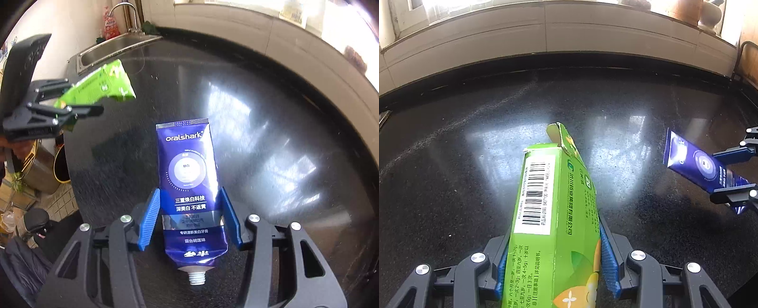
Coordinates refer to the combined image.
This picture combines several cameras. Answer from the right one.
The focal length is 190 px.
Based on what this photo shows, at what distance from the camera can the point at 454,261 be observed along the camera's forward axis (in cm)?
13.9

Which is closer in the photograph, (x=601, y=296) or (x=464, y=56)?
(x=601, y=296)

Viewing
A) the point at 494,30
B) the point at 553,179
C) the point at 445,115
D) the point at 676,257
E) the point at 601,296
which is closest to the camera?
the point at 553,179

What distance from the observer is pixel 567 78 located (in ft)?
1.300

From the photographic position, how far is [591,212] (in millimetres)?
104

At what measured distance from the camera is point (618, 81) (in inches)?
15.57

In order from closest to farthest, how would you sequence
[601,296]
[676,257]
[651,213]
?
[601,296], [676,257], [651,213]

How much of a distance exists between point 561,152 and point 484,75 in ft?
1.377

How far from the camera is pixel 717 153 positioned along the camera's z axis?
0.184 metres

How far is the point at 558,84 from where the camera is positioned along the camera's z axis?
0.376 metres

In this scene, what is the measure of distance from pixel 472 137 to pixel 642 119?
270 mm

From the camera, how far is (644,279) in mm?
58

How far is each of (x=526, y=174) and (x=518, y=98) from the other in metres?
0.272

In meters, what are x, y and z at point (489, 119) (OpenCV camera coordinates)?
(-0.127, -0.059, 0.292)

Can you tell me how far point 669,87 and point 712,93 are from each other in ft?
0.608

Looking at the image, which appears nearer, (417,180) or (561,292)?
(561,292)

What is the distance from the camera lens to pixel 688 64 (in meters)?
0.472

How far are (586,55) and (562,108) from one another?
214mm

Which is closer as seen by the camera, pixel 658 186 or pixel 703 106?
pixel 658 186

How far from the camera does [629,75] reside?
0.430 m

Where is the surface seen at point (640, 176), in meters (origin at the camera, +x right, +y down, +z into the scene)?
(0.087, 0.025, 0.219)

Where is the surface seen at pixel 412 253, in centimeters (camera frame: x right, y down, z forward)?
(-16.5, 10.2, 13.4)

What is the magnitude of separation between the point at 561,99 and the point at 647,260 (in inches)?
11.84
